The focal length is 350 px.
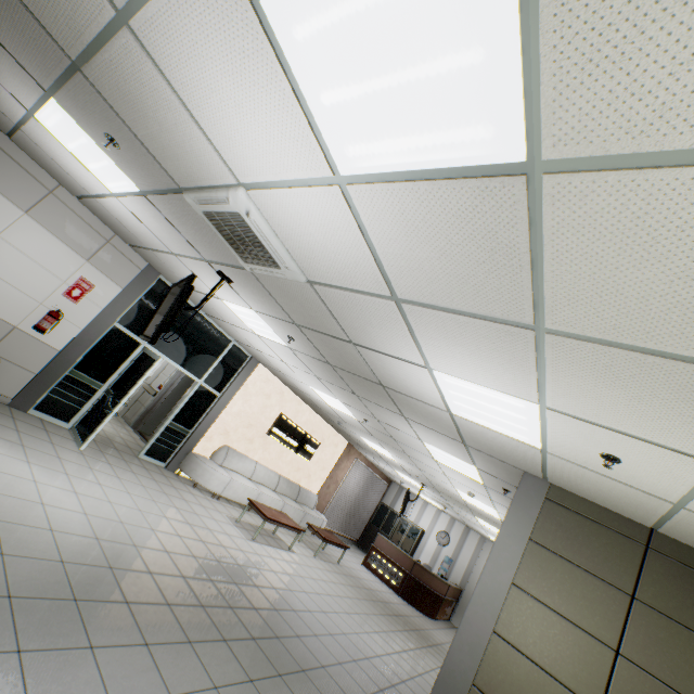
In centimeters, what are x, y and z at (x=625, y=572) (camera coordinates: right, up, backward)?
(275, -222, -343)

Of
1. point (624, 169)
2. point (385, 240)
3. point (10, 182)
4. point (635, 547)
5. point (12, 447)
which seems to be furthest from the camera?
point (10, 182)

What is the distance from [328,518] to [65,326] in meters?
11.0

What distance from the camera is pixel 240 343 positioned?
8.49 m

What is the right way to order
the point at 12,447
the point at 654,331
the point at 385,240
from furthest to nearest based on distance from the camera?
the point at 12,447, the point at 385,240, the point at 654,331

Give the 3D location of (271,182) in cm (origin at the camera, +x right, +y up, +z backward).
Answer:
(-50, 110, -232)

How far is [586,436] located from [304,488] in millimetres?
10580

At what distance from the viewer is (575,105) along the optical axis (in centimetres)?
107

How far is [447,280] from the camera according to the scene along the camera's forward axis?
6.92 feet

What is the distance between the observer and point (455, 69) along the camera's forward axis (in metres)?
1.17

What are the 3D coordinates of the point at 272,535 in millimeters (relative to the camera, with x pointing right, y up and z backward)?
(-1846, -4676, -8625)

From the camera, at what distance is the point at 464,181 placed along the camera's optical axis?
1.50 metres

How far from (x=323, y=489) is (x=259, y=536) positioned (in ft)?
17.5

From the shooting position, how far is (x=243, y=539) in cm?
696

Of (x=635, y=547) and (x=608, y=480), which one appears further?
(x=635, y=547)

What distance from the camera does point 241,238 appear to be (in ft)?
10.4

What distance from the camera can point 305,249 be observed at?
2.79 meters

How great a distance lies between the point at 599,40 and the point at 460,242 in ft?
3.00

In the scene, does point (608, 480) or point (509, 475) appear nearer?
point (608, 480)

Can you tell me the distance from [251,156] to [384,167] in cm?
100

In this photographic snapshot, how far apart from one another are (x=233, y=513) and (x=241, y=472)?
1.33 m

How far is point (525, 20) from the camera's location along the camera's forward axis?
99cm

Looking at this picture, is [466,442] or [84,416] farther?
[84,416]
